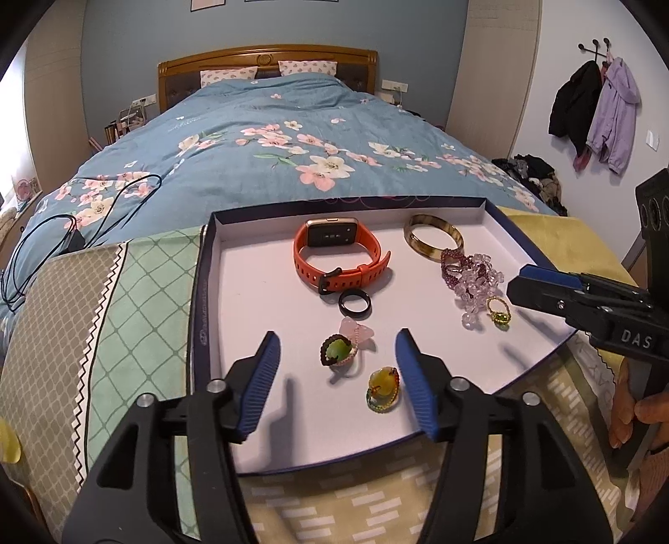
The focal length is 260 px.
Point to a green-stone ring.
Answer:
[336,352]

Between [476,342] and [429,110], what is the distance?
263.6 centimetres

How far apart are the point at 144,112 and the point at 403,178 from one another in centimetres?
230.9

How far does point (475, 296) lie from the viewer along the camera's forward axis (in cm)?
18.7

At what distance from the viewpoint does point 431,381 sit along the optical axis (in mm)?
77

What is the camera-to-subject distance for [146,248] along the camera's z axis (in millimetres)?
192

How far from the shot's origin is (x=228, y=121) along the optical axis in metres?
0.656

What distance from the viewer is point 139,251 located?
0.621 ft

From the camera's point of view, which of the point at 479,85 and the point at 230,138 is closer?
the point at 230,138

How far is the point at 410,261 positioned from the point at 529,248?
143 mm

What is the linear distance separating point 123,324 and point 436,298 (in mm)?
241

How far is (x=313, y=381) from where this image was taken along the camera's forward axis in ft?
0.445

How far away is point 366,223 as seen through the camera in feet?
0.784

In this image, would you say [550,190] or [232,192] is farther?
[550,190]

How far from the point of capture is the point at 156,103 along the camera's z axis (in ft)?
4.672

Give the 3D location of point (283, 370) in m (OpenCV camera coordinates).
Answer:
(-0.031, 0.058, 0.138)

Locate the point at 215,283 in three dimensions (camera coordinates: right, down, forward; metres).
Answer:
(-0.087, 0.010, 0.170)

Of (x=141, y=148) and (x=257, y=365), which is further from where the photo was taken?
(x=141, y=148)
